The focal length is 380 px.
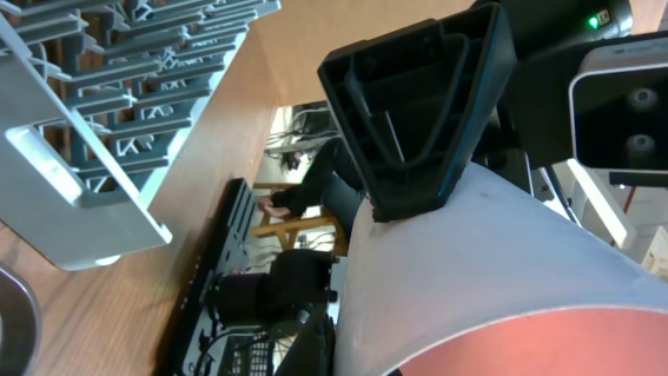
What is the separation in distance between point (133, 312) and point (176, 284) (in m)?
0.07

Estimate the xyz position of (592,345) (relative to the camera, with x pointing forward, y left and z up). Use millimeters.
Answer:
(91, -62, -38)

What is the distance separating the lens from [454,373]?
0.373ft

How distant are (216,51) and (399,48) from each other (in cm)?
39.5

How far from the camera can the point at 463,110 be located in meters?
0.10

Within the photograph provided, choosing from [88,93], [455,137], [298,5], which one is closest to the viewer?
[455,137]

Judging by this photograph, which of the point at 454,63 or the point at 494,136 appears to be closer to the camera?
the point at 454,63

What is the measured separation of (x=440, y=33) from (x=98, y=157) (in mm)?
199

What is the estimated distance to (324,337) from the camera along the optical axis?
76 mm

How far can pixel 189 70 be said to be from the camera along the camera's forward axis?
42.9 centimetres

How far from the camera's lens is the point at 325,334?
0.08 meters

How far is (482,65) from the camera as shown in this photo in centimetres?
10.0

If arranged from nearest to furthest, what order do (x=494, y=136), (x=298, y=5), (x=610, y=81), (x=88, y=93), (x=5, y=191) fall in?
(x=610, y=81), (x=494, y=136), (x=5, y=191), (x=88, y=93), (x=298, y=5)

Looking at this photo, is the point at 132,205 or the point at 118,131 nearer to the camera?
the point at 132,205

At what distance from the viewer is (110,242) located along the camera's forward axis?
269mm

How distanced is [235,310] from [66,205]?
0.24m

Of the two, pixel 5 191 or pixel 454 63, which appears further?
pixel 5 191

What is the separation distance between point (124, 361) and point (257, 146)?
44.8cm

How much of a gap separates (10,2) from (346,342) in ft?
1.15

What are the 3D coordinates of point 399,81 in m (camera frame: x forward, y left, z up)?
(0.123, -0.021, 0.034)

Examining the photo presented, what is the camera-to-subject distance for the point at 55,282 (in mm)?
287

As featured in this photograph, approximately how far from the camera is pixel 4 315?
24.6cm

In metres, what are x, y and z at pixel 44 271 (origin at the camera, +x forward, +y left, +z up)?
(0.279, 0.215, -0.062)
